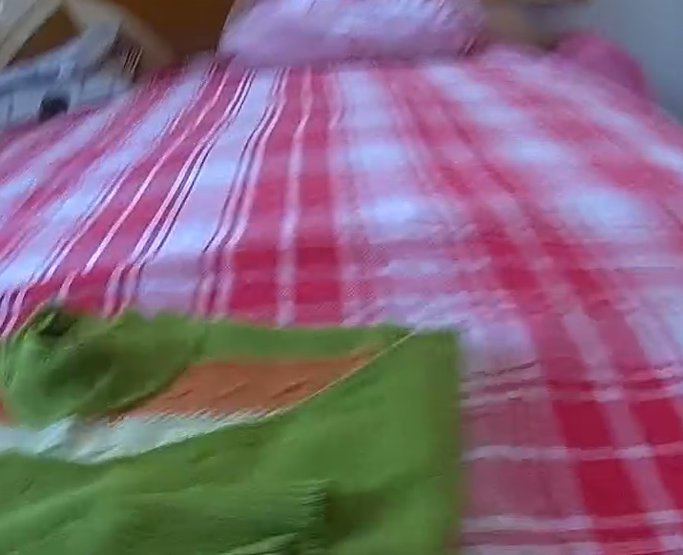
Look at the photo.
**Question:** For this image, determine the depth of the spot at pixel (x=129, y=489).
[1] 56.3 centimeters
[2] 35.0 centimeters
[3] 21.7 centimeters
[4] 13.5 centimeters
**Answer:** [3]

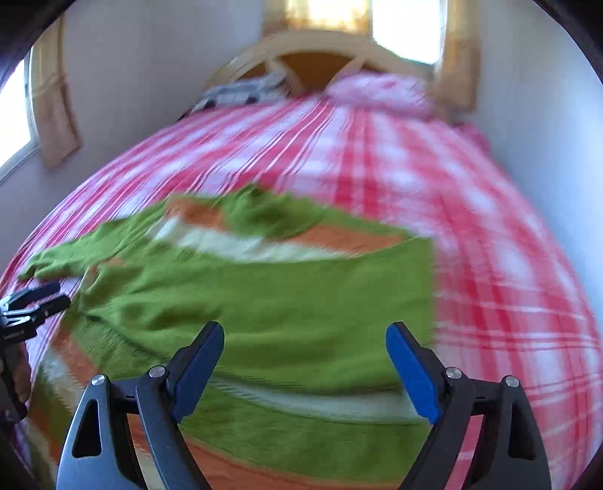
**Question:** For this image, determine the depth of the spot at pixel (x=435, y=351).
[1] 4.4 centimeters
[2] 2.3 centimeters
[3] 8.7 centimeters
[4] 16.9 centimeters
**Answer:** [4]

